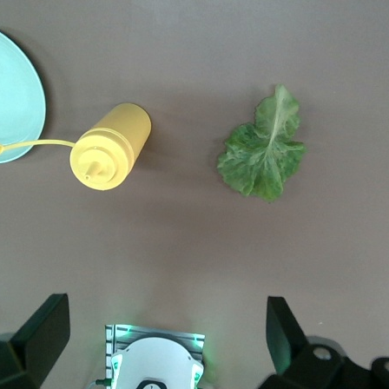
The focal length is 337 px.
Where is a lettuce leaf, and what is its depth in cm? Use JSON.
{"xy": [263, 151], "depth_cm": 48.4}
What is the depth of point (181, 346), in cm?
66.1
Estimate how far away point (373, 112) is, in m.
0.469
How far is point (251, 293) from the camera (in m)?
0.612
